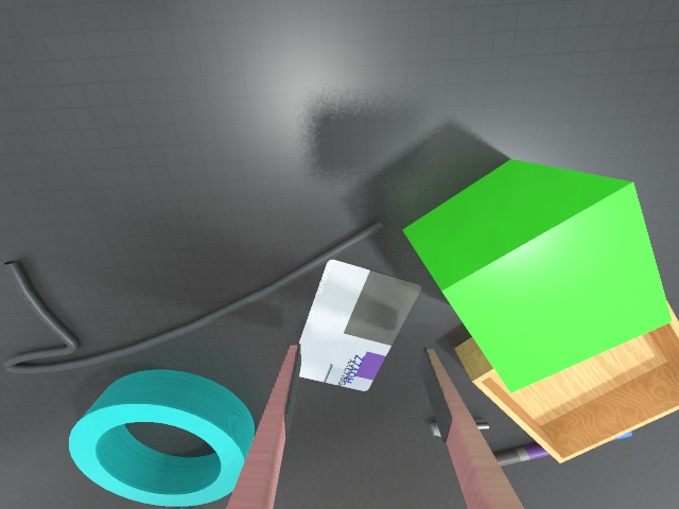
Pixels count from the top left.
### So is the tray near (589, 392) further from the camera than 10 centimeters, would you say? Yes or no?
Yes.

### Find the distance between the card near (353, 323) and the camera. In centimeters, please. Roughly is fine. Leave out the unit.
16

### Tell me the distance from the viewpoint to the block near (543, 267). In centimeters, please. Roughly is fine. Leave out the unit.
9

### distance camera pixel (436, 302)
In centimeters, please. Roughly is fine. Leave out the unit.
16

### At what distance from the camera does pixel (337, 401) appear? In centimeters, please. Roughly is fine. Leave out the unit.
19

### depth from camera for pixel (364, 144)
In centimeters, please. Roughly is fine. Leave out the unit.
12

